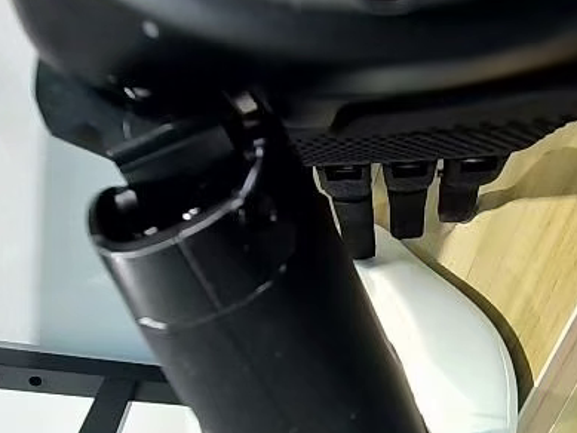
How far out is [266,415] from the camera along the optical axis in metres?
0.059

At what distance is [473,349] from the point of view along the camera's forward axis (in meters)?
0.132

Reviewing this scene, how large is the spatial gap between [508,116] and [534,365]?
0.096 m

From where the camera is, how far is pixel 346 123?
2.50 inches

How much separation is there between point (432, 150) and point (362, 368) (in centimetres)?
3.8

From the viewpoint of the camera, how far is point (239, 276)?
54 millimetres

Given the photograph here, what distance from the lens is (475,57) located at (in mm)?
50

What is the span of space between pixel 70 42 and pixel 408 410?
0.069 m

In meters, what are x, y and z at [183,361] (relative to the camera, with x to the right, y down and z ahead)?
(-0.013, 0.018, 0.057)

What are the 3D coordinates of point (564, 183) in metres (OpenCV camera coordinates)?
(0.082, -0.010, 0.126)

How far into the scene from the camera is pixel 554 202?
12.9 cm

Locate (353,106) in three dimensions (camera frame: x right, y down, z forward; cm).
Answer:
(0.9, -1.4, 5.9)

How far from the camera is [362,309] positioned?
2.56 inches

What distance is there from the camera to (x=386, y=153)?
7.6cm

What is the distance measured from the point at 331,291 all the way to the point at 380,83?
0.089 feet

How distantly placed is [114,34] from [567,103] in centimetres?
5.5

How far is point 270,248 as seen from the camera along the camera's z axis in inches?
2.20
